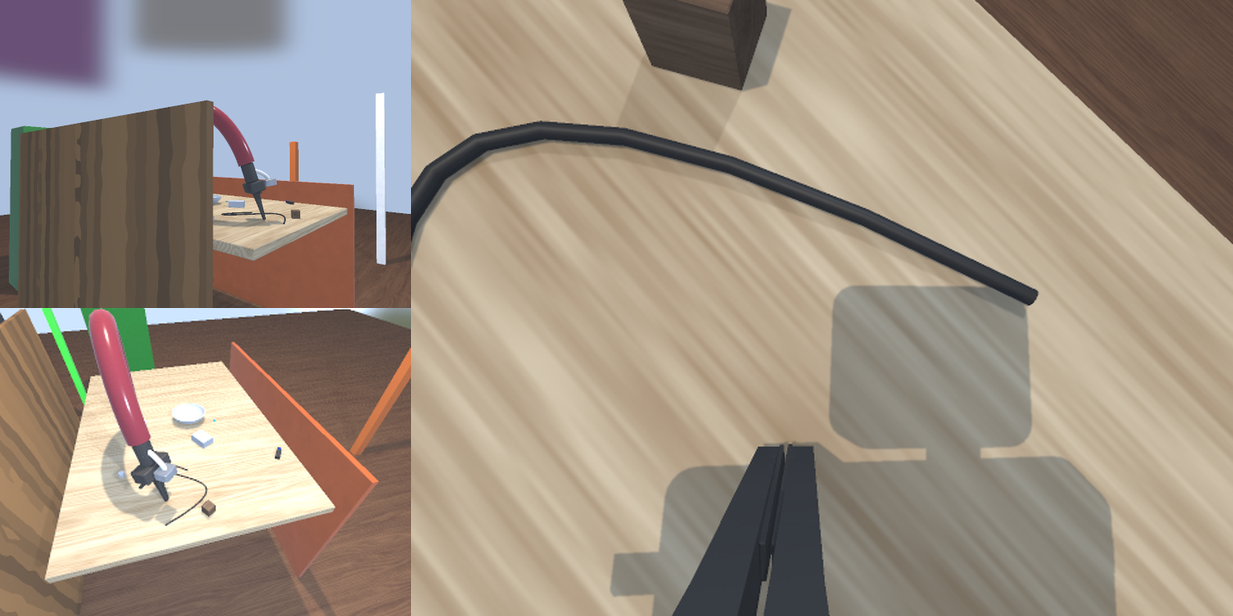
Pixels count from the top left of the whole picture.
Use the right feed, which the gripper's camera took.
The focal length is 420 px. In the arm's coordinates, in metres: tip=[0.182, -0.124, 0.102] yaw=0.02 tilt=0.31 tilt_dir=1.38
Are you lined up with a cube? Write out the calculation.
Cube: pixel (700, 36)
Where the gripper would land: (786, 455)
Error right in the image ≈ -0.024 m
Error up in the image ≈ 0.113 m
Image right, in the arm's axes = (cos(yaw), sin(yaw)) = (cos(0.02), sin(0.02)) = (1.000, 0.020)
Image up, in the arm's axes = (-sin(yaw), cos(yaw)) = (-0.020, 1.000)
Move = error right × image right + error up × image up = -0.024 × (1.000, 0.020) + 0.113 × (-0.020, 1.000) = (-0.026, 0.113) m
Target = tip + move = (0.182, -0.124) + (-0.026, 0.113) = (0.156, -0.011) m
Length of the move = √((-0.026)² + 0.113²) = 0.116 m
Lined up (within 0.02 m)? 0.116 ≥ 0.02, so no
